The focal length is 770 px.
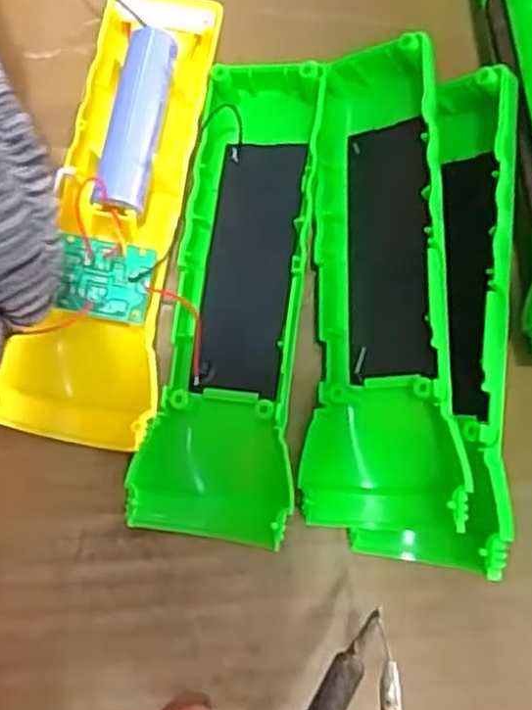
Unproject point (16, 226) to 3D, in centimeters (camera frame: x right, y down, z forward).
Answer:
(-6.2, -3.2, 18.0)

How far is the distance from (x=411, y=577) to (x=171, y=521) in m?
0.082

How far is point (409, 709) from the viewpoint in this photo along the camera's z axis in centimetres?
26.7

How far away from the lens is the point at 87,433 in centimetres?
25.6

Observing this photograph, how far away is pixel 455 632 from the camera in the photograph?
27.1 cm

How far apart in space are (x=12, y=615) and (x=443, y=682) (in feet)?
0.467

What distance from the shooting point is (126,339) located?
0.258 metres

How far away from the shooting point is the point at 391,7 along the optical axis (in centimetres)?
30.0

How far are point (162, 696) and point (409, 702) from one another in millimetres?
80

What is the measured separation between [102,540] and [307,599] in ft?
0.232

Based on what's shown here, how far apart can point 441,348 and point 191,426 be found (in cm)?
8.4

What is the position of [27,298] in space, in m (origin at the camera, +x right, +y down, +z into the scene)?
(-0.064, -0.015, 0.197)

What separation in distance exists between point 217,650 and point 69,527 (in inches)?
2.47

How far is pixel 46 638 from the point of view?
25.4 cm

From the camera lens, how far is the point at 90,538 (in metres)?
0.260

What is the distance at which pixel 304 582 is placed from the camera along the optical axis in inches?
10.49

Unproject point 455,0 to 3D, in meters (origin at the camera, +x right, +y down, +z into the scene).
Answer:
(0.073, -0.141, 0.304)

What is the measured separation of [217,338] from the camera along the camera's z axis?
0.261 metres
